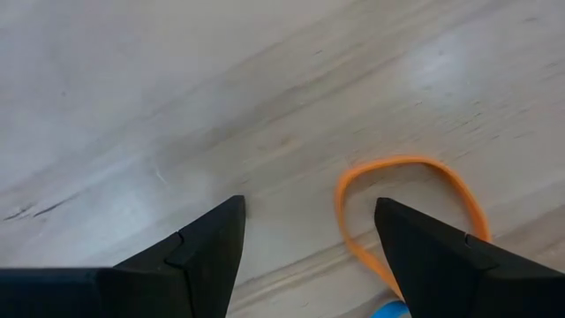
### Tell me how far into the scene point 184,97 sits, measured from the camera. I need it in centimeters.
10 centimeters

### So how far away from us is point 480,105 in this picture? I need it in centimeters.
9 centimeters

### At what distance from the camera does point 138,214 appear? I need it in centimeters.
11 centimeters

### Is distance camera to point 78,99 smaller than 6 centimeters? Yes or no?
no

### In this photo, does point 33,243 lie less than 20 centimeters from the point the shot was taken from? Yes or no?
yes

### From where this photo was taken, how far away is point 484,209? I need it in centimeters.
10 centimeters

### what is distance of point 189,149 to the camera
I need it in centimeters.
10 centimeters

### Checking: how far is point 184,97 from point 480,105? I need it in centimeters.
10 centimeters

